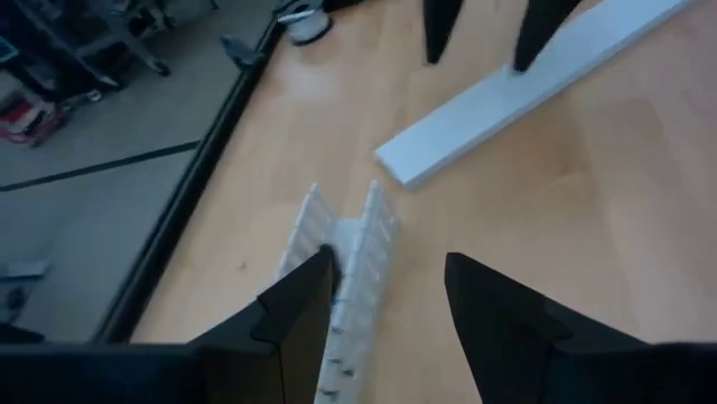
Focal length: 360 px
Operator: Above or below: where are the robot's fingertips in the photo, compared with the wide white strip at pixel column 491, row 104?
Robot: below
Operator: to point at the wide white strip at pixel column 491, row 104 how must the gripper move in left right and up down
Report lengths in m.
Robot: 0.092 right / 0.032 up
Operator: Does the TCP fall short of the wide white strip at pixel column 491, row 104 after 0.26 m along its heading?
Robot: no
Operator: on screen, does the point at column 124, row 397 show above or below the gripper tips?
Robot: below
